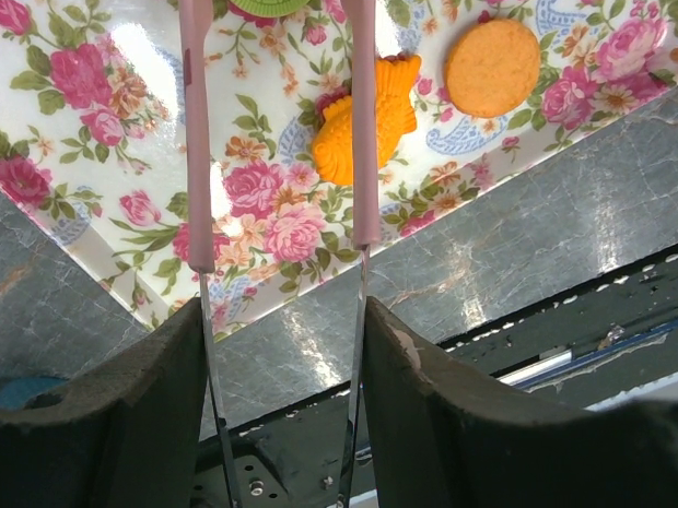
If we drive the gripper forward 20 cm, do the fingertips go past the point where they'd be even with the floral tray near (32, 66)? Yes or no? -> yes
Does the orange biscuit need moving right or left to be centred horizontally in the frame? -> left
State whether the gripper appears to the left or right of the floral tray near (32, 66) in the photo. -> right
